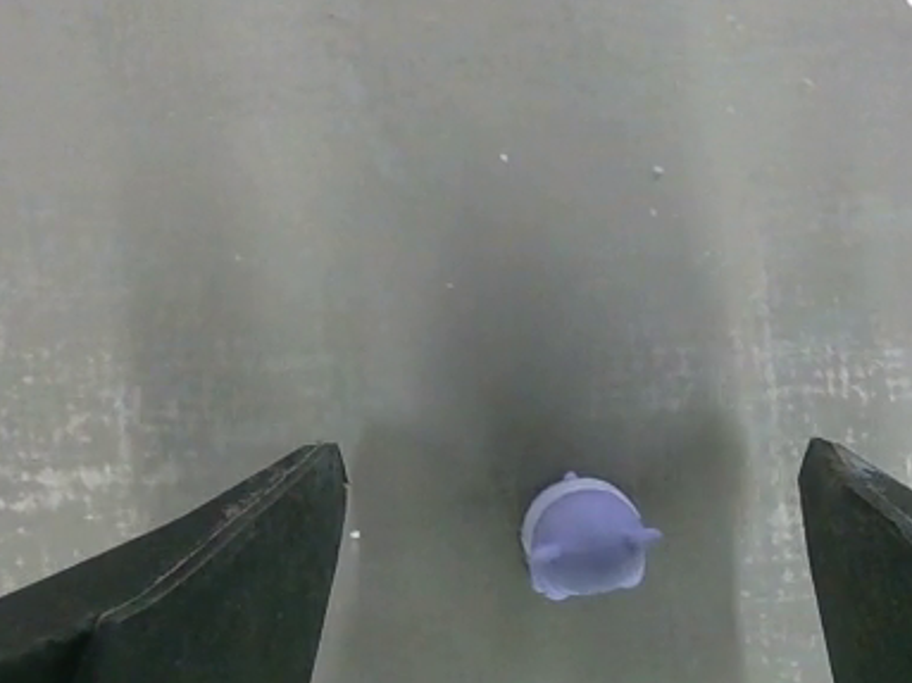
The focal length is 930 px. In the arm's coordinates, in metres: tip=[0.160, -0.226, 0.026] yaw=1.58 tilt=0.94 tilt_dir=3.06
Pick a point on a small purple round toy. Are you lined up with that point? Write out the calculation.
Small purple round toy: pixel (584, 536)
Where the gripper would land, going straight down: (558, 462)
Offset right in the picture ≈ 0.003 m
Offset up in the picture ≈ -0.011 m
Picture right, in the arm's axes = (cos(yaw), sin(yaw)) = (cos(1.58), sin(1.58)) = (-0.009, 1.000)
Picture up, in the arm's axes = (-sin(yaw), cos(yaw)) = (-1.000, -0.009)
Move = offset right * picture right + offset up * picture up = 0.003 * (-0.009, 1.000) + (-0.011) * (-1.000, -0.009) = (0.011, 0.003) m
Goal = tip + move = (0.160, -0.226) + (0.011, 0.003) = (0.171, -0.223) m
Length of the move = sqrt(0.011^2 + 0.003^2) = 0.011 m
Lined up (within 0.02 m)? 0.011 < 0.02, so yes
